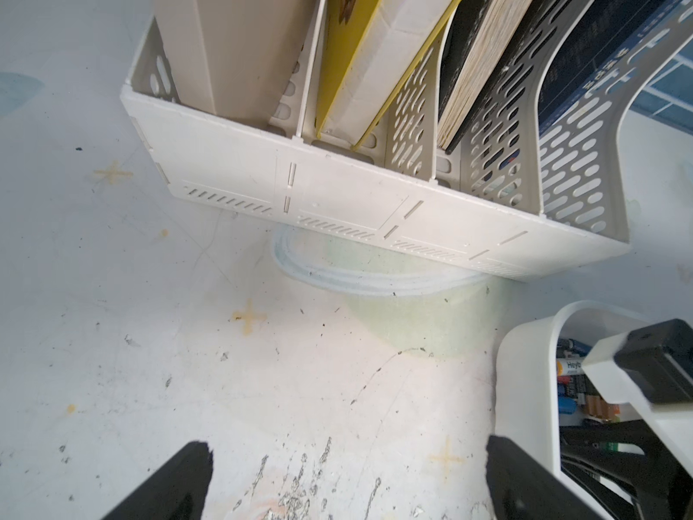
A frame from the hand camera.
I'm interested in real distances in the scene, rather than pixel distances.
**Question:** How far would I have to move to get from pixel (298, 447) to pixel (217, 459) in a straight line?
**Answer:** The real-world distance between pixel (298, 447) and pixel (217, 459) is approximately 2.1 in.

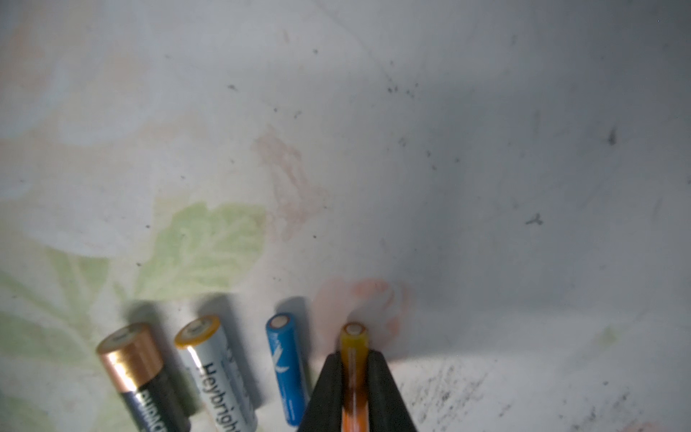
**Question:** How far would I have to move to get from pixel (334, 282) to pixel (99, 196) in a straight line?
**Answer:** The real-world distance between pixel (334, 282) and pixel (99, 196) is approximately 3.1 in.

